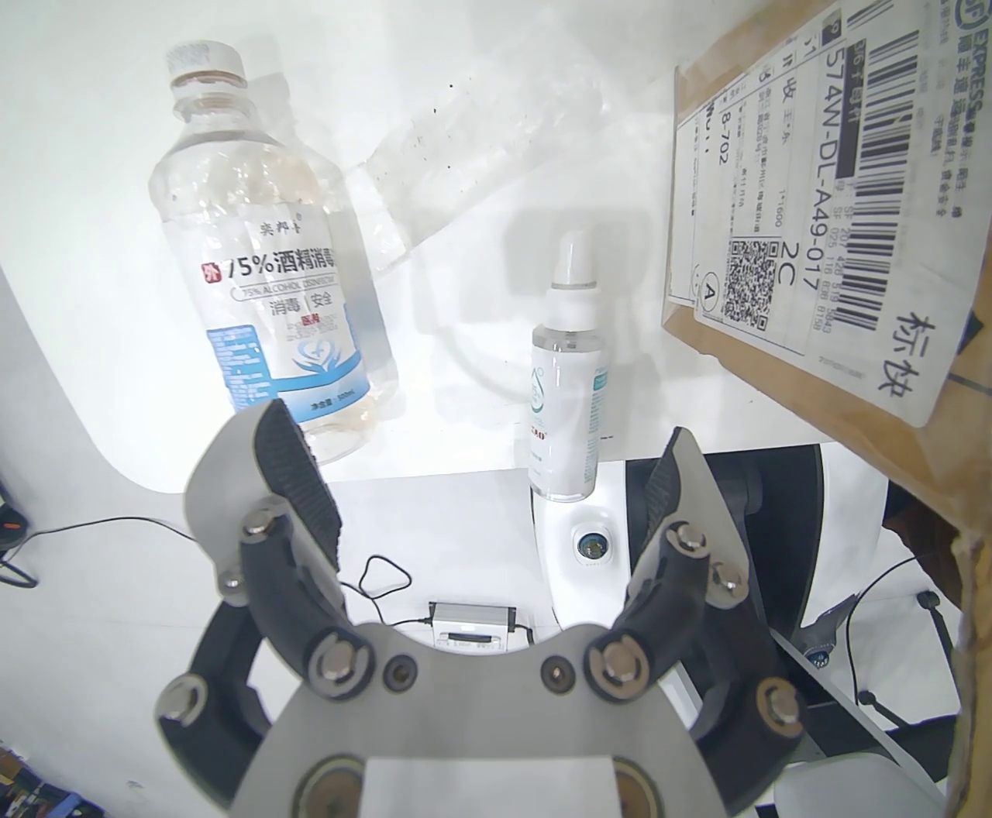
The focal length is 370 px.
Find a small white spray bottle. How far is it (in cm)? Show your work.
Pixel: (570, 350)
Endpoints: (565, 501), (573, 231)
Span in pixels = √((573 - 565)² + (501 - 231)²) = 270 px
Real span ≈ 13.7 cm
Depth = focal length × real span / span in pixels = 370 × 13.7 / 270 = 18.8 cm
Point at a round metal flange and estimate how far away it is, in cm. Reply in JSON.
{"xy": [328, 791], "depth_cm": 4.5}
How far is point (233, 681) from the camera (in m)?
0.068
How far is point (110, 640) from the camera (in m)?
1.442
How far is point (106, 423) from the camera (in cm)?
25.1
